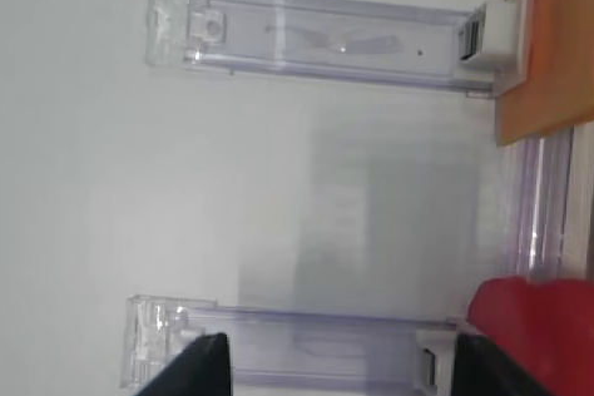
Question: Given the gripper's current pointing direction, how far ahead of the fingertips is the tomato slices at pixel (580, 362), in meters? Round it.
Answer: Looks like 0.08 m.

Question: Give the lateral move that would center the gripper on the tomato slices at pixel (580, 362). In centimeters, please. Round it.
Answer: It comes to 9 cm right.

